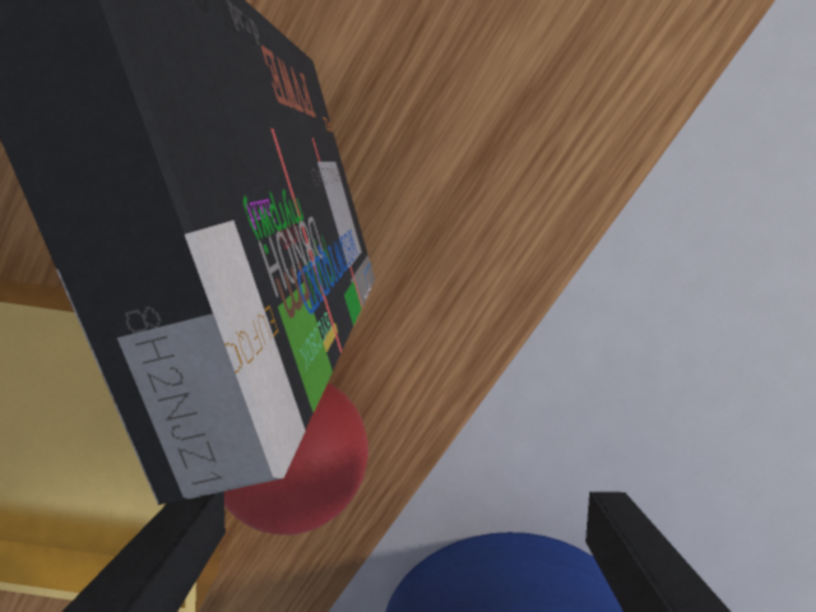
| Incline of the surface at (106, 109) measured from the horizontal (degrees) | 0° |
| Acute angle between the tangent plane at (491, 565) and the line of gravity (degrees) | 7° |
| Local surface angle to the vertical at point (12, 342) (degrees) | 90° |
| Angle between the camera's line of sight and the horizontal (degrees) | 75° |
